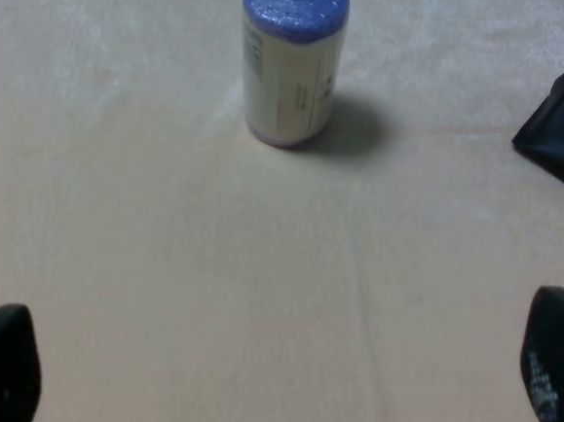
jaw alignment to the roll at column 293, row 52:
1.8 centimeters right; 1.9 centimeters up.
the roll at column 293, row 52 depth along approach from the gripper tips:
23.5 centimeters.
